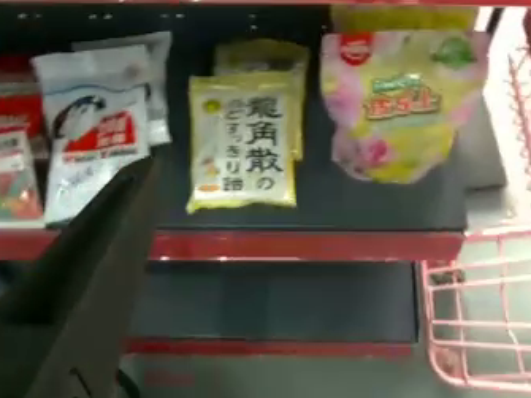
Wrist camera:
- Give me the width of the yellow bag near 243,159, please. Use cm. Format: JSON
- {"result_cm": 11.9}
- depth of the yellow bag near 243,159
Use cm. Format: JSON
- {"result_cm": 63.8}
